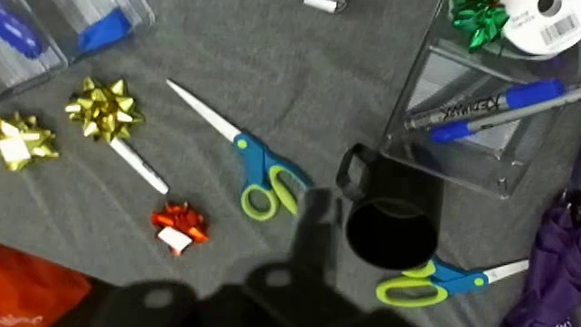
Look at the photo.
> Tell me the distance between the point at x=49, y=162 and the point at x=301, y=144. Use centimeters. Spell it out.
Twenty-nine centimetres.
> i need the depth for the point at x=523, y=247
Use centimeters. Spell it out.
Sixty-eight centimetres.
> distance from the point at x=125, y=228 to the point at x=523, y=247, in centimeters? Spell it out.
Forty-five centimetres.
